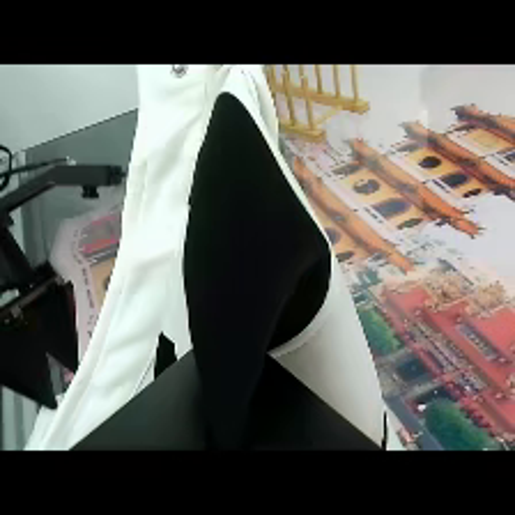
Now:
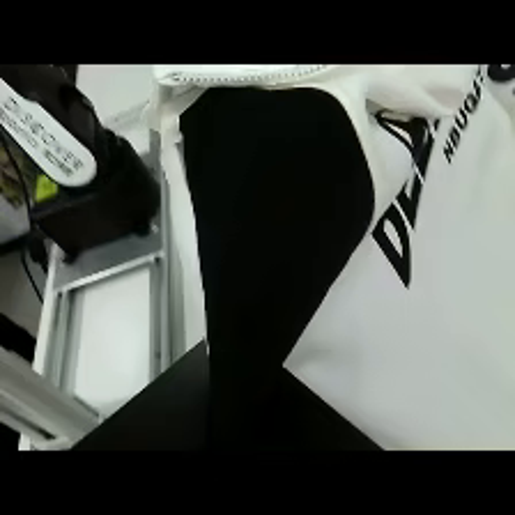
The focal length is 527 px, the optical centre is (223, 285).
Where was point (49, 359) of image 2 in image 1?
out of view
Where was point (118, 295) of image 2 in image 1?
out of view
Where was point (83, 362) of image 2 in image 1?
out of view
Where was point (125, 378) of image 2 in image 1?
out of view
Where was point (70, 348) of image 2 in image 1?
out of view
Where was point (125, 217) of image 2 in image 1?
out of view
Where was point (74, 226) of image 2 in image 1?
out of view
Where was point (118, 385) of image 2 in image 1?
out of view
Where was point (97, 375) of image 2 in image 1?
out of view
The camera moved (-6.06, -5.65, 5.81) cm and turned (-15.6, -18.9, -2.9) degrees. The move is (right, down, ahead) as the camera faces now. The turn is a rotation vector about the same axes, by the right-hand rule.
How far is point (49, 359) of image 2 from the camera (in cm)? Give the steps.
Match in image 1: out of view, so can't triangulate
Depth by eye: about 61.2 cm
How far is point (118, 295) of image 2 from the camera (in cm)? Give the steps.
Match in image 1: out of view, so can't triangulate
Depth by eye: about 63.5 cm
